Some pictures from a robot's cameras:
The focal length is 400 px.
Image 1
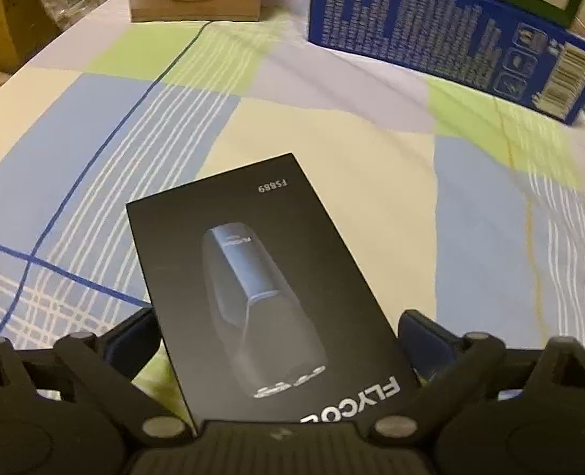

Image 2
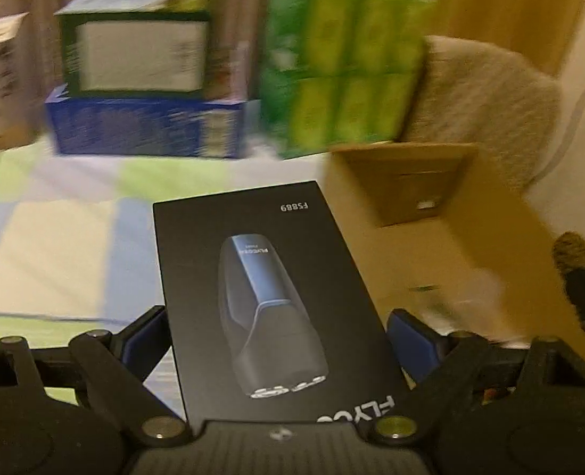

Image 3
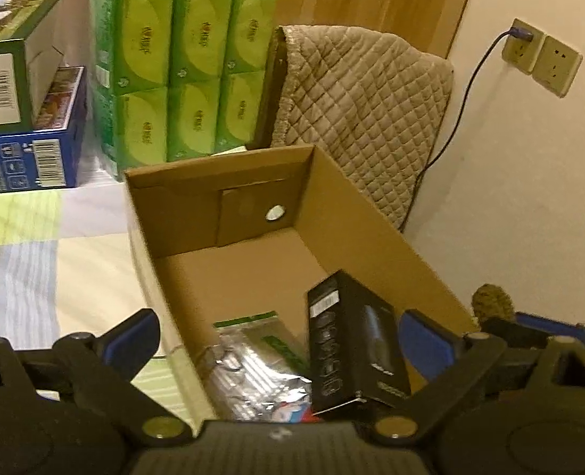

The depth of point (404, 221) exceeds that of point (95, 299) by 0.630 m.
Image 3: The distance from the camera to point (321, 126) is 0.713 m.
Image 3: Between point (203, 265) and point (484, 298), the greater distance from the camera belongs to point (203, 265).
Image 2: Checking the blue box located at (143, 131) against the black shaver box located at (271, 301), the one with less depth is the black shaver box.
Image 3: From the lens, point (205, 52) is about 0.471 m away.
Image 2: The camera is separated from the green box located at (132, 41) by 0.411 m.
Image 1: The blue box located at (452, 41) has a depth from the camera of 0.293 m.
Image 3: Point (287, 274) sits 0.462 m from the camera.
